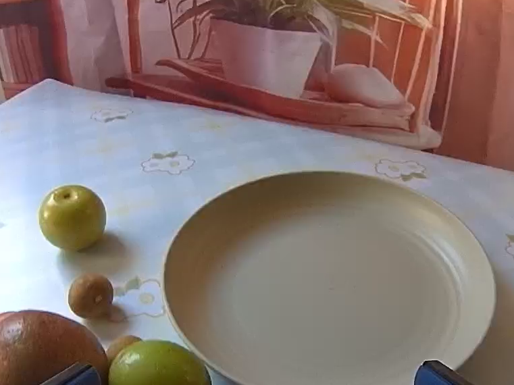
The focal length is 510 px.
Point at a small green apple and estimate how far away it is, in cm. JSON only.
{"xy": [73, 217], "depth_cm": 32.3}
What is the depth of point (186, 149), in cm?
45.0
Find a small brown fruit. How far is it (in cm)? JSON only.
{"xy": [90, 294], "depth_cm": 28.3}
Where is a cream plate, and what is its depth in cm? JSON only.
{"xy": [328, 283], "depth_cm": 30.9}
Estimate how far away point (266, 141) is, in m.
0.460
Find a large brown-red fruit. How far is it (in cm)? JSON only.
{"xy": [38, 350], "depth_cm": 20.3}
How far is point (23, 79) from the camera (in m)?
0.744
